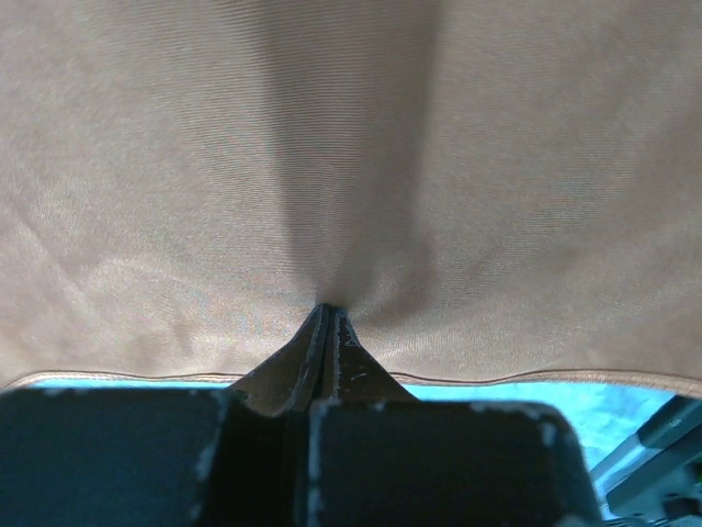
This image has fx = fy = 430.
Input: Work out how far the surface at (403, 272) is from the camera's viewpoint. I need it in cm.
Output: approximately 13.6 centimeters
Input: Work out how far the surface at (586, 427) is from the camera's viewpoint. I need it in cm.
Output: approximately 19.5 centimeters
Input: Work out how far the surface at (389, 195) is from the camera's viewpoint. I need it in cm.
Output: approximately 11.9 centimeters
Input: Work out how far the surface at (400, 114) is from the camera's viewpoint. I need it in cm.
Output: approximately 10.5 centimeters
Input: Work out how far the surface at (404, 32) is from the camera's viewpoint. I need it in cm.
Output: approximately 9.2 centimeters
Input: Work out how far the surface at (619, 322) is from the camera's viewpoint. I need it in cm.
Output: approximately 14.0 centimeters
